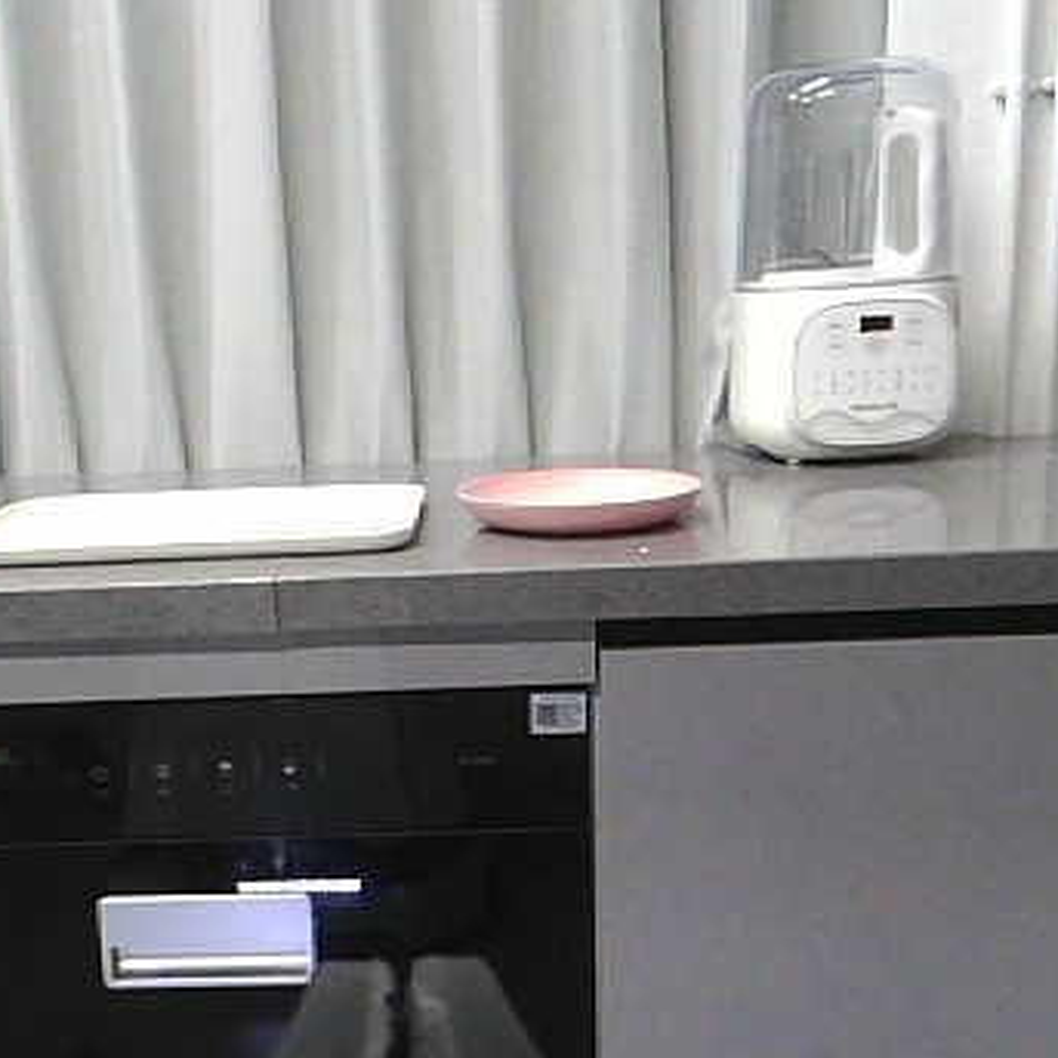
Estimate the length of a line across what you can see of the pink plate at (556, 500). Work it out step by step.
Real span ≈ 17.2 cm
Edge pixels: (467, 504), (692, 496)
Span in the image = √((692 − 467)² + (504 − 496)²) = 225 px
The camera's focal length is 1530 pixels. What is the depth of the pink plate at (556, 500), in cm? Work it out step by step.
Distance = focal length × real span / span in the image = 1530 × 17.2 / 225 = 117.0 cm
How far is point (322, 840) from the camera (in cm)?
113.9
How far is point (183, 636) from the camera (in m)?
1.095
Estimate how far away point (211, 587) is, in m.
1.077
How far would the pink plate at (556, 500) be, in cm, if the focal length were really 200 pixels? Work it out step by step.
Distance = focal length × real span / span in the image = 200 × 17.2 / 225 = 15.3 cm
